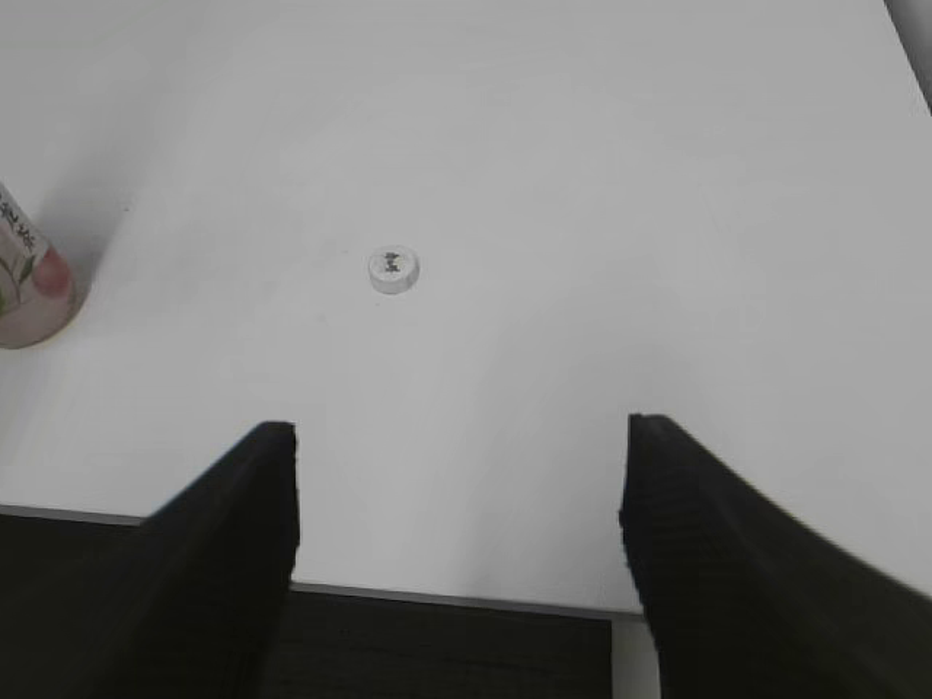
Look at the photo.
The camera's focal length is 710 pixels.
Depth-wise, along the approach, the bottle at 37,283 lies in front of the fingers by 0.278 m.
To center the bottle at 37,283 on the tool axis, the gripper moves 0.229 m left and 0.071 m down.
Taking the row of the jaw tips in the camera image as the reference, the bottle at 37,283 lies above it.
